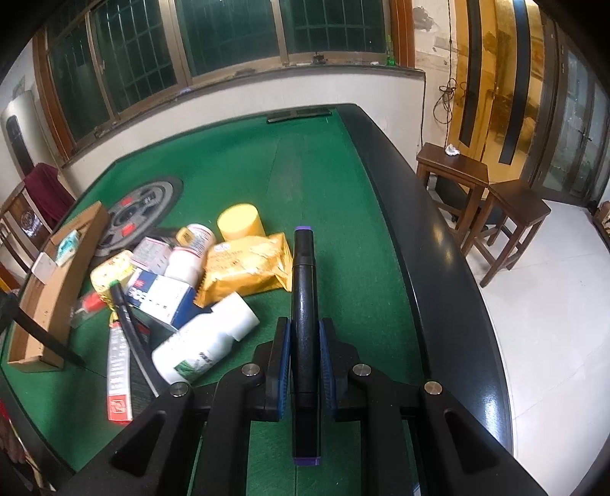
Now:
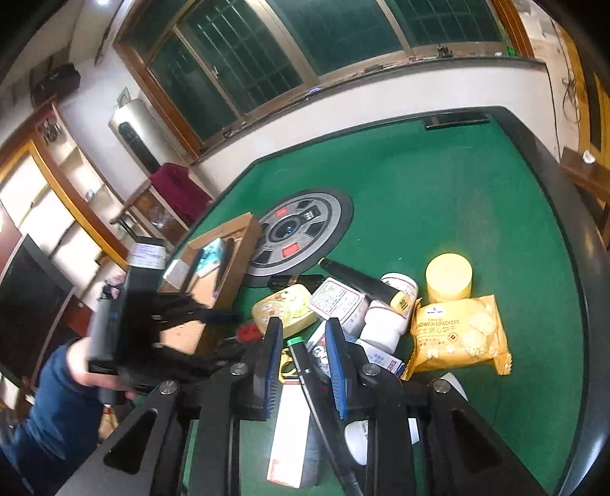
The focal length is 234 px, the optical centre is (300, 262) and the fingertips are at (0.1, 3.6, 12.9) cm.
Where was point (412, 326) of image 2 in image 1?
[204, 262]
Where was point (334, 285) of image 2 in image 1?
[147, 241]
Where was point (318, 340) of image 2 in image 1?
[133, 284]
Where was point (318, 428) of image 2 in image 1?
[134, 356]
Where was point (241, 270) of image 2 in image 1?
[89, 253]
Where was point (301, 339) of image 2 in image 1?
[118, 282]
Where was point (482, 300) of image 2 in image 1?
[270, 236]
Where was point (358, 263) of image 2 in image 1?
[173, 226]
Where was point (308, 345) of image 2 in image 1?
[125, 289]
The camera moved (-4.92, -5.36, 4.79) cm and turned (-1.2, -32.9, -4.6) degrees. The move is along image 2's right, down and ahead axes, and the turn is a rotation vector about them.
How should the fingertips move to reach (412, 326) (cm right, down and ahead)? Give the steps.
In image 1: (204, 262)
Lens distortion: too large to triangulate
Estimated depth ≈ 15.6 cm
Right of the camera ≈ 8.3 cm
Down from the camera ≈ 4.8 cm
From the fingertips = (right, down, depth) - fingertips = (8.3, 4.8, 15.6) - (0.1, 3.6, 12.9) = (8.2, 1.2, 2.7) cm
Between the fingers? no
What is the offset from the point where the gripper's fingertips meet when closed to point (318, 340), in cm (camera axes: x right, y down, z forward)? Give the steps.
In image 1: (133, 284)
Lens distortion: significant, but it mostly cancels in the depth
Corrected for the turn = (133, 284) rotated by (1.2, 32.9, 4.6) degrees = (289, 269)
Parallax in y = 269 - 340 = -71 px
Pixels from centre = 269 - 262 = 7 px
Depth = (focal length · move down - pixels from centre · move ahead) / parallax = (234 · (-5.36) - 7 · 4.79) / (-71) = (-1254.24 - 33.53) / (-71) = -1287.77 / (-71) = 18.1 cm
Right of the camera ≈ 1.4 cm
Down from the camera ≈ 6.3 cm
From the fingertips = (right, down, depth) - fingertips = (1.4, 6.3, 18.1) - (0.1, 3.6, 12.9) = (1.3, 2.7, 5.2) cm
Between the fingers? no
